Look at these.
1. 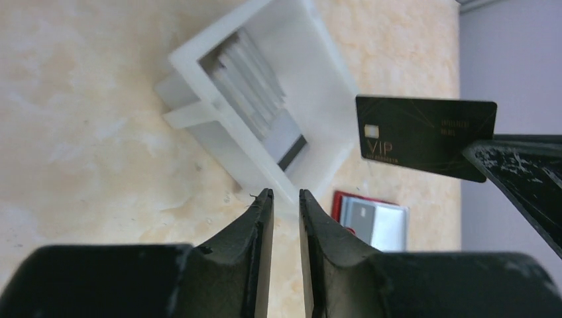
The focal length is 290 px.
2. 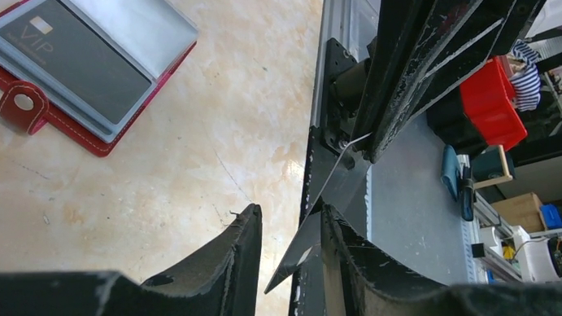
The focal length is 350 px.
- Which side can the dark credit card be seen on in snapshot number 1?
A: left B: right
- B
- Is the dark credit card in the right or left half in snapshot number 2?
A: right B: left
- B
